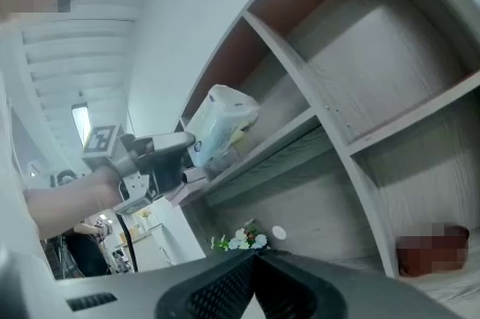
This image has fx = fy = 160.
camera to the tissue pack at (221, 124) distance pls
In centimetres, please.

23.8 cm.

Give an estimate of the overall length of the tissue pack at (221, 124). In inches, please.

6.1 in.

